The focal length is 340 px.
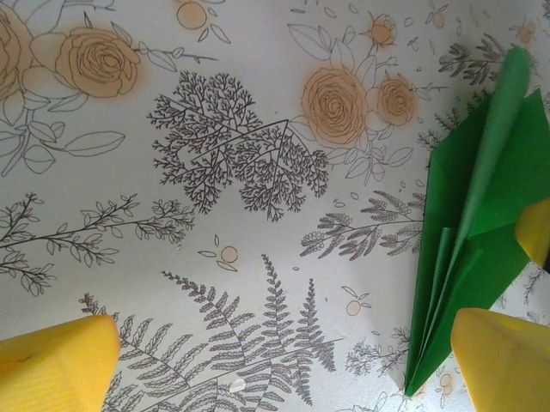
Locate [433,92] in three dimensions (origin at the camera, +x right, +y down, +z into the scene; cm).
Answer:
(9.4, -6.9, 20.0)

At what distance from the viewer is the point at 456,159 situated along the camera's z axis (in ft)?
0.663

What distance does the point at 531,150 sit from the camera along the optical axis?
199 mm

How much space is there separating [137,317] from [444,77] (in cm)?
21.3

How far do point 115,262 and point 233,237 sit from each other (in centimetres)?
4.7

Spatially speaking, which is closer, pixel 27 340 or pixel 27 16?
pixel 27 340

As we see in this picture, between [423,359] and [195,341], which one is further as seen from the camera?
[423,359]

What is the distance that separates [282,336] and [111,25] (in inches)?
5.84

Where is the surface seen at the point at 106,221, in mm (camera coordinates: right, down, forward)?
(-65, 5, 125)

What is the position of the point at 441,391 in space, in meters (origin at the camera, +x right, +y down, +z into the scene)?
(0.099, 0.112, 0.201)

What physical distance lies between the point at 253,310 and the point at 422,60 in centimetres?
17.1

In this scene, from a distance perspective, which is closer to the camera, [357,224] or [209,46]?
[209,46]

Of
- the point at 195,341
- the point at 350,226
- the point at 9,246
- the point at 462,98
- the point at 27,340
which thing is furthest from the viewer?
the point at 462,98

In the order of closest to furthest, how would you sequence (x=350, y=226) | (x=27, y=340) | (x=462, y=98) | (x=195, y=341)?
(x=27, y=340) < (x=195, y=341) < (x=350, y=226) < (x=462, y=98)

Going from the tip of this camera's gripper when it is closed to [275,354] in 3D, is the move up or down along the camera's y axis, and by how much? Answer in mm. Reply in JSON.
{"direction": "down", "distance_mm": 34}

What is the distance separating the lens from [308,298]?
0.162 m

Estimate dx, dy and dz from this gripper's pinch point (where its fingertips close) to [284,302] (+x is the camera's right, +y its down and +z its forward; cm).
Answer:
(0.1, 1.1, 6.3)

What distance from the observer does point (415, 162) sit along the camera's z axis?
0.633 ft

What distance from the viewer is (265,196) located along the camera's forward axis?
0.502ft

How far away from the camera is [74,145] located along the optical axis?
0.398 feet

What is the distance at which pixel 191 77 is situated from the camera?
139mm

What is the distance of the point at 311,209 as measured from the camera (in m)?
0.163

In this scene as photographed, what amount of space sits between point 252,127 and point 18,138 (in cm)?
8.7

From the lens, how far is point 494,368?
0.252ft

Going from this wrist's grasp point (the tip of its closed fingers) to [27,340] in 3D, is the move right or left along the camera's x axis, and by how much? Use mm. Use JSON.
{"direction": "left", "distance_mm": 60}

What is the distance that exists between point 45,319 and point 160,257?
0.044 m

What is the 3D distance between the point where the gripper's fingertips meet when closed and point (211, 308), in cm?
5.8
